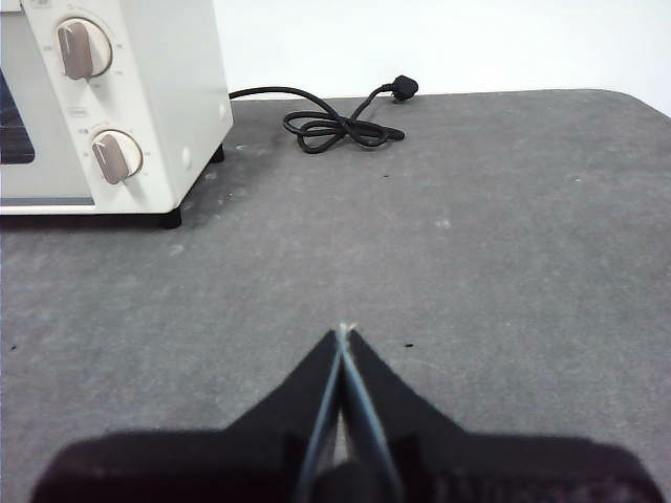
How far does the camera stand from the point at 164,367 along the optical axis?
284 millimetres

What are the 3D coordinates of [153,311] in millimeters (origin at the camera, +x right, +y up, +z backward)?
(-131, -43, -326)

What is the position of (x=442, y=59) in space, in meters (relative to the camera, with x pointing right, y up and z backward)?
(0.147, 0.284, -0.706)

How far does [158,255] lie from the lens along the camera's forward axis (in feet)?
1.257

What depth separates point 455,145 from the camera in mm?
564

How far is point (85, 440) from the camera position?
0.243 meters

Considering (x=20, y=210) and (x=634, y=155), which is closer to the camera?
(x=20, y=210)

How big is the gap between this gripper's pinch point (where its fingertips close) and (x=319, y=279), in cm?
21.9

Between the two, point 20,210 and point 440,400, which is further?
point 20,210

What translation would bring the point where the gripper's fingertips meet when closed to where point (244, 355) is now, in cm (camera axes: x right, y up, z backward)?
(-6.1, -3.9, -15.6)

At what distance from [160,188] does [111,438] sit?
1.132ft

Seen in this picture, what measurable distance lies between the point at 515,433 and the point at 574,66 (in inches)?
25.33

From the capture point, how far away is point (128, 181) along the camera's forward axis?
0.368 metres

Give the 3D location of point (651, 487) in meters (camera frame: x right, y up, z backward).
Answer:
(0.035, -0.027, -0.053)

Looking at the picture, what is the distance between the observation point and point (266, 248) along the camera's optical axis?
38.8cm

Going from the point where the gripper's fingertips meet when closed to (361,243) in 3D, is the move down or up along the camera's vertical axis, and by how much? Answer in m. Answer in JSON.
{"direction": "up", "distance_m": 0.031}

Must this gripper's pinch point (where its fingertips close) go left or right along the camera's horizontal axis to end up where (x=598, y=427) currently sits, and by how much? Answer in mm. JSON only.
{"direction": "right", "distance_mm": 130}

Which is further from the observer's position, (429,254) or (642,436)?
(429,254)

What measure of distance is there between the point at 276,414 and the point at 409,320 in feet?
0.778

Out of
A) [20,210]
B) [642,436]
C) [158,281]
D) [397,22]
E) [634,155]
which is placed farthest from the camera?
[397,22]

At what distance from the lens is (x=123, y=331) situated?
0.310m

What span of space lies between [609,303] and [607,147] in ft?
0.970

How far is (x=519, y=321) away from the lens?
30.9 centimetres

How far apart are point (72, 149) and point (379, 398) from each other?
0.358 m

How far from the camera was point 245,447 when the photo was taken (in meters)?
0.055

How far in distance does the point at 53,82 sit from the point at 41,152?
0.205ft

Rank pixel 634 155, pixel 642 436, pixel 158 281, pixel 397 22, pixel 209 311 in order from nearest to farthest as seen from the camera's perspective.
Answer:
1. pixel 642 436
2. pixel 209 311
3. pixel 158 281
4. pixel 634 155
5. pixel 397 22
